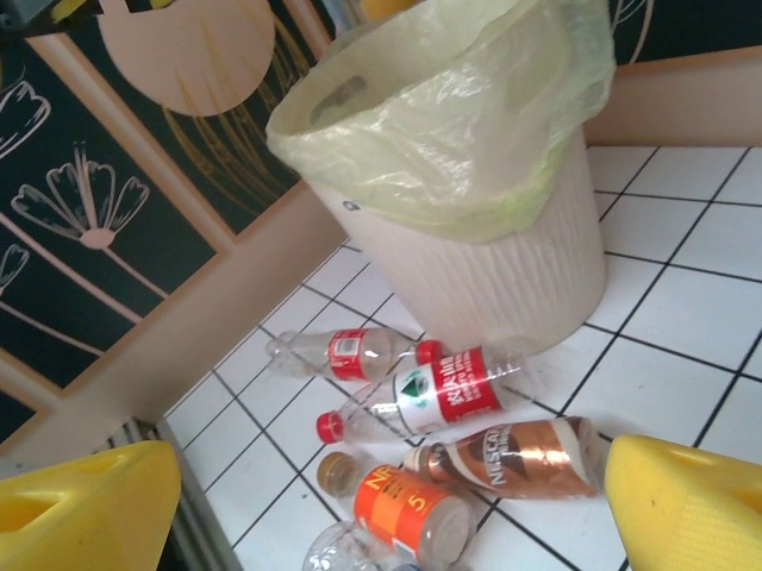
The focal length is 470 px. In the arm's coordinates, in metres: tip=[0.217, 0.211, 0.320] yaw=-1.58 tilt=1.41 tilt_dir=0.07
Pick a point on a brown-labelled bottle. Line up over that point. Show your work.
Brown-labelled bottle: pixel (506, 457)
Going straight down, the gripper lands: below the picture
Offset right in the picture ≈ -0.021 m
Offset up in the picture ≈ 0.154 m
Picture right, in the arm's axes = (cos(yaw), sin(yaw)) = (cos(-1.58), sin(-1.58)) = (-0.009, -1.000)
Picture up, in the arm's axes = (-sin(yaw), cos(yaw)) = (1.000, -0.009)
Move = offset right × picture right + offset up × picture up = -0.021 × (-0.009, -1.000) + 0.154 × (1.000, -0.009) = (0.154, 0.020) m
Target = tip + move = (0.217, 0.211) + (0.154, 0.020) = (0.371, 0.231) m
Length of the move = √(0.154² + 0.020²) = 0.155 m
Lined up before the move (within 0.02 m)? 0.155 ≥ 0.02, so no
